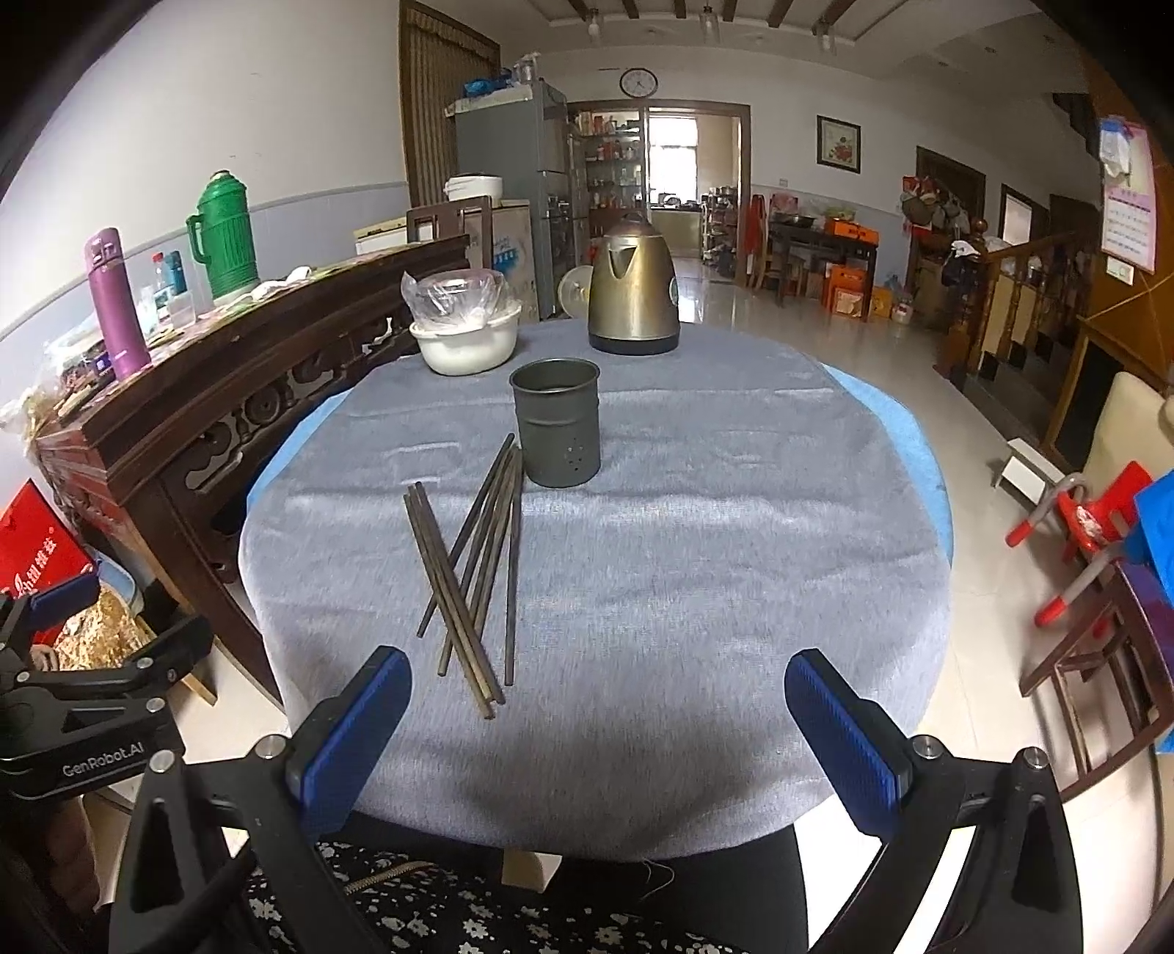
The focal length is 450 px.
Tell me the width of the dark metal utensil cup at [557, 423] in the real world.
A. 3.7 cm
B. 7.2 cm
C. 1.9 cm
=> B.
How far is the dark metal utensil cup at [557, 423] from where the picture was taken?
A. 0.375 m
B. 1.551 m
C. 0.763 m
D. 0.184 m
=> A.
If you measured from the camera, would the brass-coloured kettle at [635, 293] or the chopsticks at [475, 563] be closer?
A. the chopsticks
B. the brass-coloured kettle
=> A.
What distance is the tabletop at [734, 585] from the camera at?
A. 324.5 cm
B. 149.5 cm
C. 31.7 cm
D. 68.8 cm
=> C.
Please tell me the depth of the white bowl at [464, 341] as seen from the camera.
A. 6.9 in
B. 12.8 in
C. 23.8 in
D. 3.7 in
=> C.
